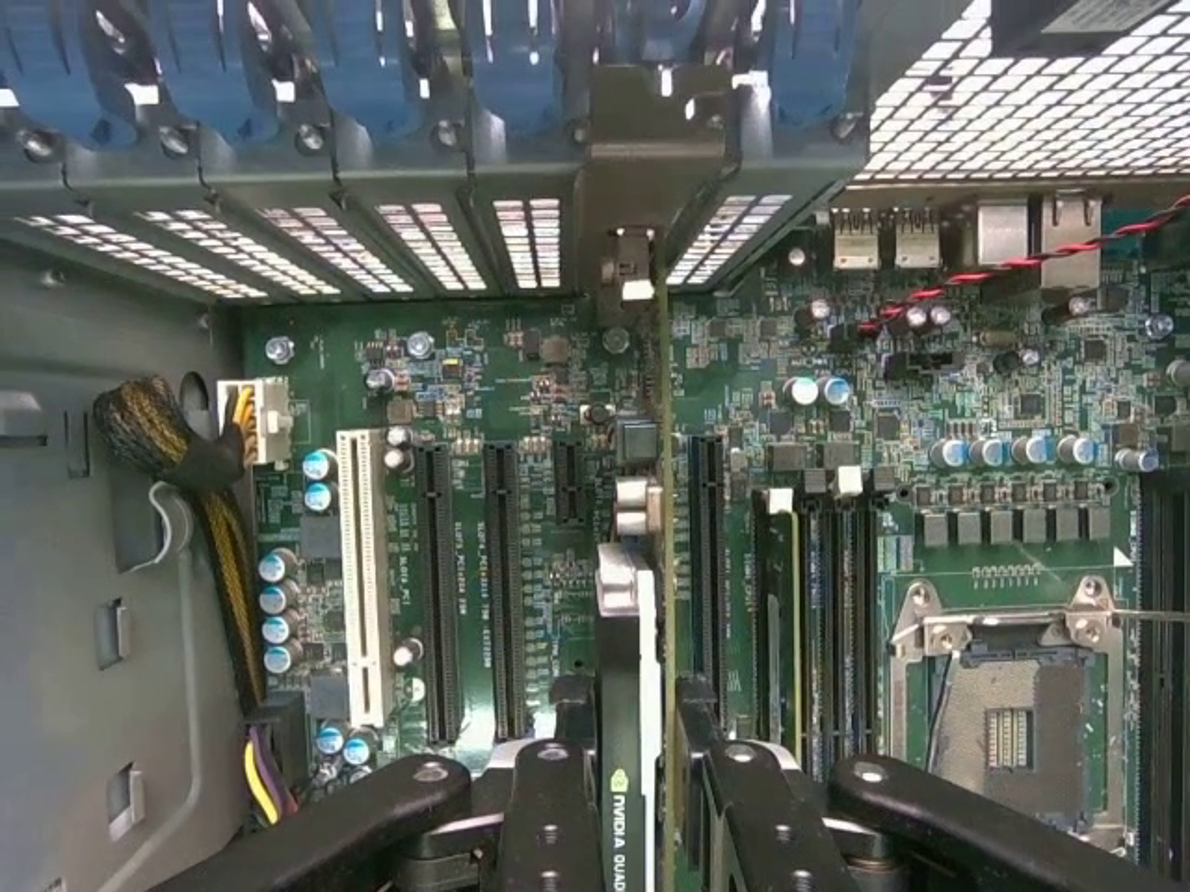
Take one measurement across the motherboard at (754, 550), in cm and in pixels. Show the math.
Physical size ≈ 27.7 cm
Endpoints: (261, 550), (1150, 550)
Size in pixels = 1150 − 261 = 889 px
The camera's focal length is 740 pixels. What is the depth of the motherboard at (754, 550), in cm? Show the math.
Distance = focal length × physical size / size in pixels = 740 × 27.7 / 889 = 23.1 cm
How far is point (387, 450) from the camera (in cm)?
21.6
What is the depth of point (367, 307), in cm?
21.8
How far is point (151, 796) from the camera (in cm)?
17.4
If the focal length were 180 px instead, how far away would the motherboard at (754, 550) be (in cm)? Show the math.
Distance = focal length × physical size / size in pixels = 180 × 27.7 / 889 = 5.6 cm
